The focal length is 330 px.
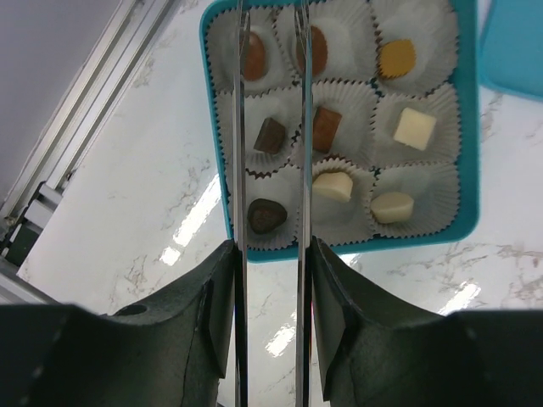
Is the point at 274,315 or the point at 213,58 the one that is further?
the point at 274,315

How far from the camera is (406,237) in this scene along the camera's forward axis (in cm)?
26.5

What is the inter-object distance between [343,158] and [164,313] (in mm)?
210

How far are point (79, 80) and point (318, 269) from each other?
32.0 cm

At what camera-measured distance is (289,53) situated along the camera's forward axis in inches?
9.72

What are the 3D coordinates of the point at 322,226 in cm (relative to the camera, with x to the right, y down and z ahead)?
(4.1, 1.9, 29.2)

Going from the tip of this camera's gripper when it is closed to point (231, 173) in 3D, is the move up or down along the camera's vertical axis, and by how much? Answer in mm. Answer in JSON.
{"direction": "up", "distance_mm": 44}

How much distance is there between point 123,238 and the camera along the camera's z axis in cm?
30.3

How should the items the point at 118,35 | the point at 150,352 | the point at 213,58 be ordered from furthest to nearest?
1. the point at 118,35
2. the point at 213,58
3. the point at 150,352

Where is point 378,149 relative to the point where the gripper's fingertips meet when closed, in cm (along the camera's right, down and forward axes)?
(8.1, -6.1, 10.8)

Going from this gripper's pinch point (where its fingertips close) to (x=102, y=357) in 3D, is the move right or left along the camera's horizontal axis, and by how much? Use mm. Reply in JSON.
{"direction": "left", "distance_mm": 20}

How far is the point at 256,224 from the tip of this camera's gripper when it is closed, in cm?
13.1

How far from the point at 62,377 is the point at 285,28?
0.845 ft

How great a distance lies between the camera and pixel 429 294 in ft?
1.014

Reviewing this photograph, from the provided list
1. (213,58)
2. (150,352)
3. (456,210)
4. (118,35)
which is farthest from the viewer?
(118,35)

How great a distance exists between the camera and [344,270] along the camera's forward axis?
10.3 cm

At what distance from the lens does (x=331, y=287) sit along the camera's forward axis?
0.298 feet

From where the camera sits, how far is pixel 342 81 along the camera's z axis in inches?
9.76

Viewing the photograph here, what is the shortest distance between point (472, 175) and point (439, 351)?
0.242 metres

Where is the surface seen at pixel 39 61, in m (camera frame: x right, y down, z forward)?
(-0.193, -0.117, 0.268)

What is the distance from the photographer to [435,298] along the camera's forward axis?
12.19 inches

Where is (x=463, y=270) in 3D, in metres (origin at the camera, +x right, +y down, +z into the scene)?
(0.173, 0.060, 0.304)

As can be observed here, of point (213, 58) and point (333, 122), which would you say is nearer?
point (213, 58)

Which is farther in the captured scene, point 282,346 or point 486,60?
point 282,346

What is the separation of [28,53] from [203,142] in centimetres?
14.6

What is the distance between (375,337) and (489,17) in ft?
1.022

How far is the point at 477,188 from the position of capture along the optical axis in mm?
234
